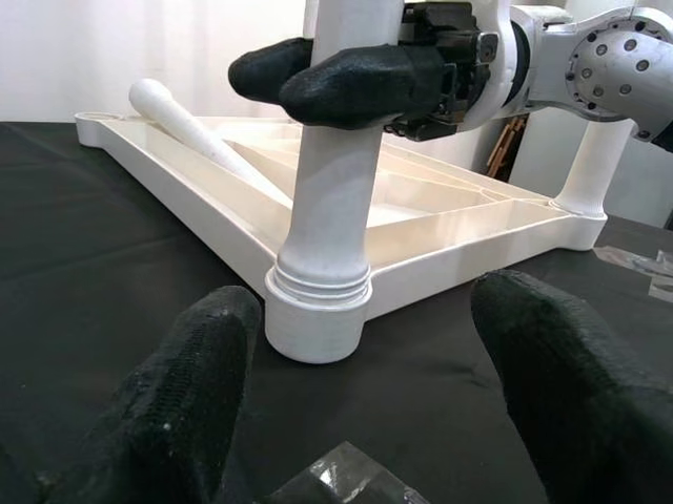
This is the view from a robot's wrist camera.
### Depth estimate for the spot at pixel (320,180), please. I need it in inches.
8.0 inches

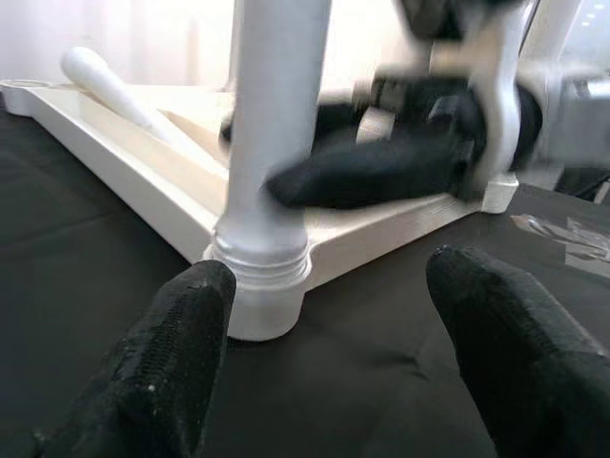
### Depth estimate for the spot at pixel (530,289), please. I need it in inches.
2.8 inches

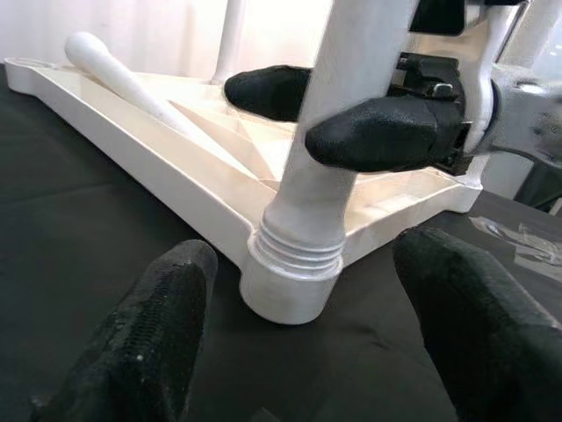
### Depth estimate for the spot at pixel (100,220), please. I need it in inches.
10.5 inches

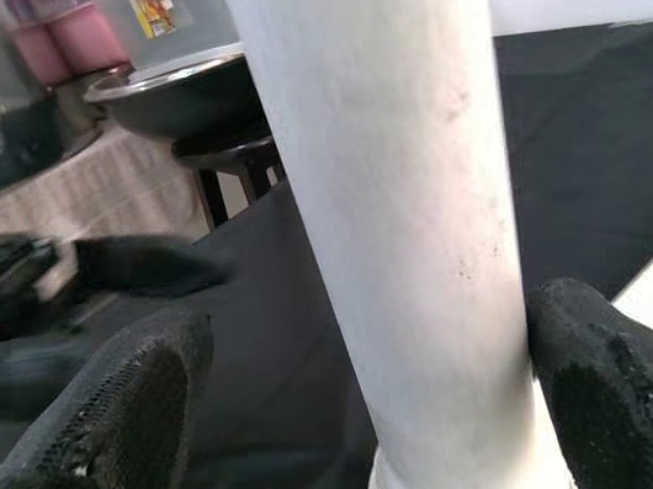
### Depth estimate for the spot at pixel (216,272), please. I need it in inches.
8.0 inches

